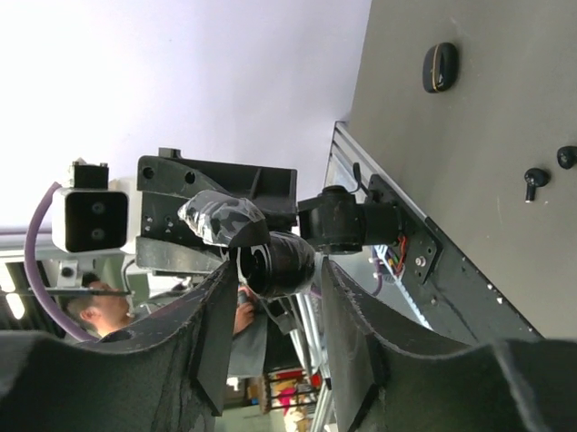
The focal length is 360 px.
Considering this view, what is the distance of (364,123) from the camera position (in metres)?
0.631

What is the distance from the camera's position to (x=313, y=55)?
66.6 centimetres

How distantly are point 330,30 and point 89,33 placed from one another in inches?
16.02

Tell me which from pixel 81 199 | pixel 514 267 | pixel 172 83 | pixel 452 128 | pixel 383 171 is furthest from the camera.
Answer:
pixel 172 83

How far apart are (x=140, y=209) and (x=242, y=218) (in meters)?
0.157

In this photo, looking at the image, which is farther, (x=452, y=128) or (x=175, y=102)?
(x=175, y=102)

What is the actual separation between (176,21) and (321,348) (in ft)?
2.331

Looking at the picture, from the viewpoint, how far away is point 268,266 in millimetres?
129

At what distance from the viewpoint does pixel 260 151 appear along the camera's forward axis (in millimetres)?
757

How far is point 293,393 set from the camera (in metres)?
3.650

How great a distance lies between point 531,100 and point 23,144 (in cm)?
77.8

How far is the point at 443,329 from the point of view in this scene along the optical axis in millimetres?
431

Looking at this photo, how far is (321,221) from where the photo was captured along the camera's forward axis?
46.5 cm

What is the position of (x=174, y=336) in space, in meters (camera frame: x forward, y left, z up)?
(0.072, 0.023, -0.025)

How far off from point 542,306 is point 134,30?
0.673 m

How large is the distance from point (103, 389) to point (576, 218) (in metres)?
0.344

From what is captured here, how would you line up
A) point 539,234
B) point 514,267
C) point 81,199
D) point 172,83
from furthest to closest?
1. point 172,83
2. point 514,267
3. point 539,234
4. point 81,199

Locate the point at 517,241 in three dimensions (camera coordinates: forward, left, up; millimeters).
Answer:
(332, -216, -24)

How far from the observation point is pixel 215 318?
9.4 cm

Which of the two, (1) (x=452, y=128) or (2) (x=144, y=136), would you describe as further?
(2) (x=144, y=136)

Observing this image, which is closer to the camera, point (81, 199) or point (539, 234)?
point (81, 199)

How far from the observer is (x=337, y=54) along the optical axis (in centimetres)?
67.4

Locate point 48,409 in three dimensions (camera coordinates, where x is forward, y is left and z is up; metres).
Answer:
(0.031, 0.021, -0.017)
